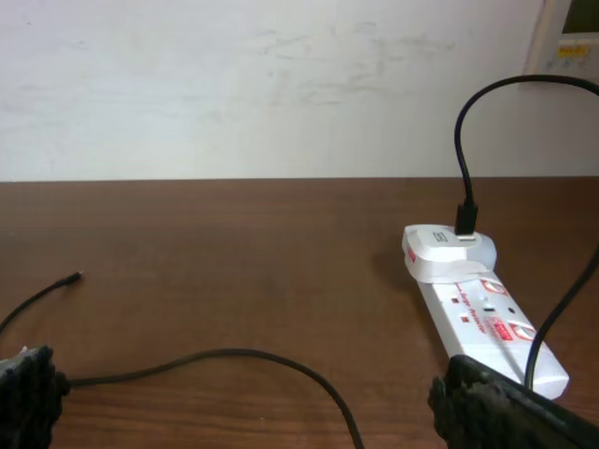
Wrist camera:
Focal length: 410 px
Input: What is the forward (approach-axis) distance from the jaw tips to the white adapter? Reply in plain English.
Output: I'd say 17.1cm.
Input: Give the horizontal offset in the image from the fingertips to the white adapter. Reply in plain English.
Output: From here, 17.3cm to the right.
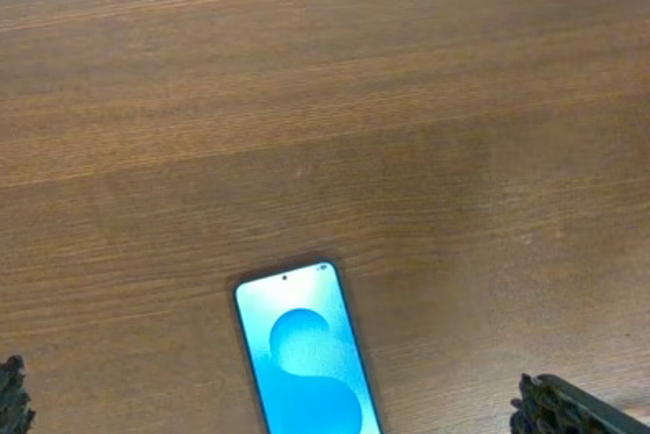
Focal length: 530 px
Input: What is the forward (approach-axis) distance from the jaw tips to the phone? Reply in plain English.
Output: I'd say 21.0cm.
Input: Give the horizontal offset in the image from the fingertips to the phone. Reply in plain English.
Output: From here, 1.8cm to the right.
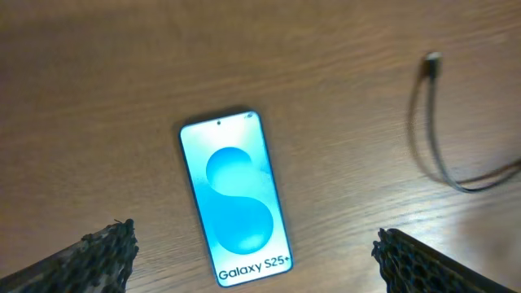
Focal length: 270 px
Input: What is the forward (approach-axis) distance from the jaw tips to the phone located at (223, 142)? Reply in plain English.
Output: I'd say 14.6cm.
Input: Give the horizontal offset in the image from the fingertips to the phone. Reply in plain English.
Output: From here, 3.3cm to the left.
